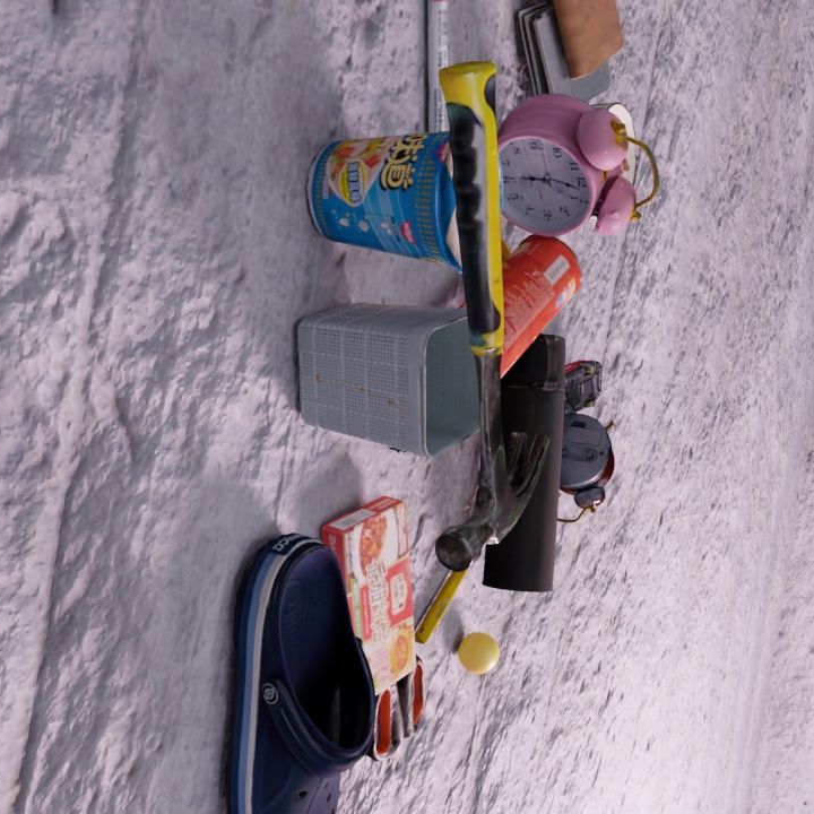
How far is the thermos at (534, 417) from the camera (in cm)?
98.3
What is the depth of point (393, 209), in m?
0.658
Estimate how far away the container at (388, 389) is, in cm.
73.0
